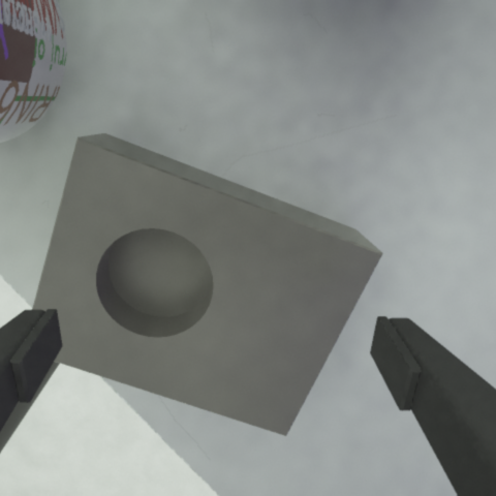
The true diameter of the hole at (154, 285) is 3.3 centimetres.
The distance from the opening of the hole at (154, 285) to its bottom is 1.3 centimetres.
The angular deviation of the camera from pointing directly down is 18°.
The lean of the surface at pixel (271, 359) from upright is 90°.
